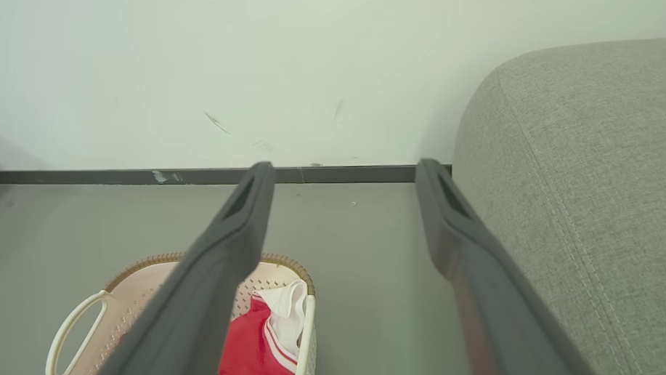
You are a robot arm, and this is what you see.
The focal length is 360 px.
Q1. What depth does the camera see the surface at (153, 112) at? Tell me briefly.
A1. Depth: 699 mm.

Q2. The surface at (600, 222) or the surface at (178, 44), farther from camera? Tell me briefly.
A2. Probably the surface at (178, 44).

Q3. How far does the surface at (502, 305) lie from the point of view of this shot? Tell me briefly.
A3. About 68 mm from the camera.

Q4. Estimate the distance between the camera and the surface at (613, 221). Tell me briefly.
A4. Roughly 226 mm.

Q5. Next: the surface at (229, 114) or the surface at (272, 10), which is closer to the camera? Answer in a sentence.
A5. The surface at (272, 10) is nearer.

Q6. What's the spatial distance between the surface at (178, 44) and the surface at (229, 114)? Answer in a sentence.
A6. My estimate is 150 mm.

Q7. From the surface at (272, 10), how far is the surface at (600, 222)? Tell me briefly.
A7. Close to 487 mm.

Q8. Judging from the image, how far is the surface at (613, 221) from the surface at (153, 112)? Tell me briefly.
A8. Roughly 732 mm in a straight line.

